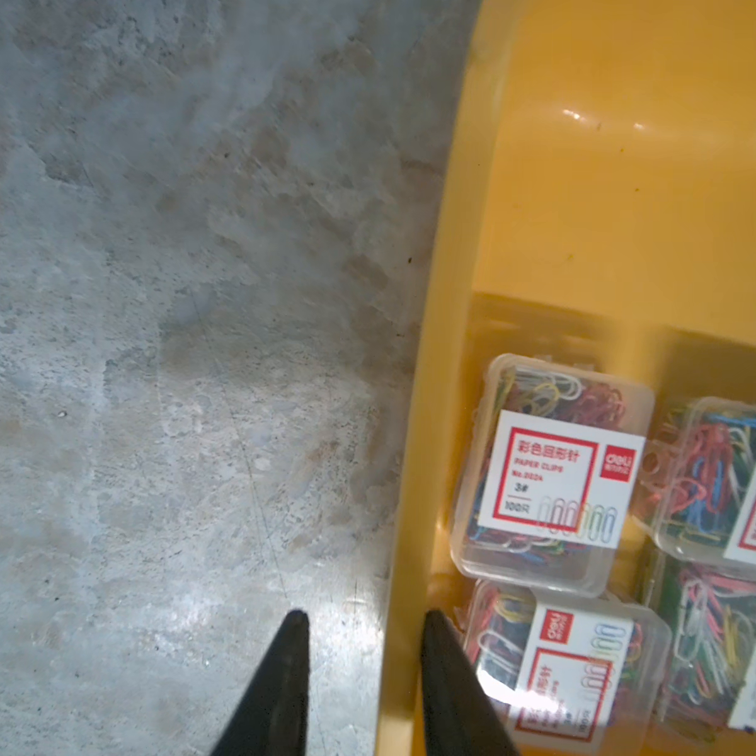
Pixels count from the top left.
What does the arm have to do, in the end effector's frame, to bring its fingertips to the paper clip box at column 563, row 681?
right 66 millimetres, down 57 millimetres and forward 21 millimetres
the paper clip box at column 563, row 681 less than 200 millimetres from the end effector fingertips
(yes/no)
yes
